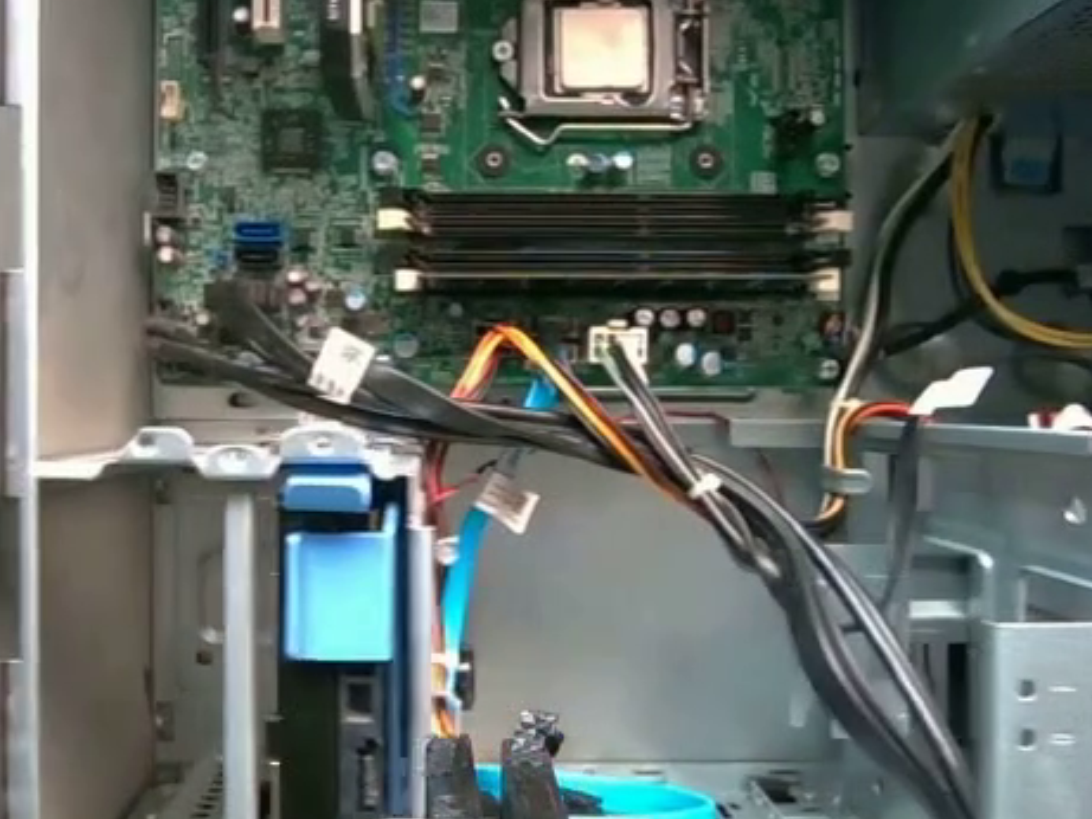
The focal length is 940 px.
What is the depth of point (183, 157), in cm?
32.9
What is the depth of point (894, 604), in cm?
26.1
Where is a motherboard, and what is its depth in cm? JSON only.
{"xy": [491, 76], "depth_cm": 32.9}
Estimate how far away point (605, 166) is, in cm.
32.7
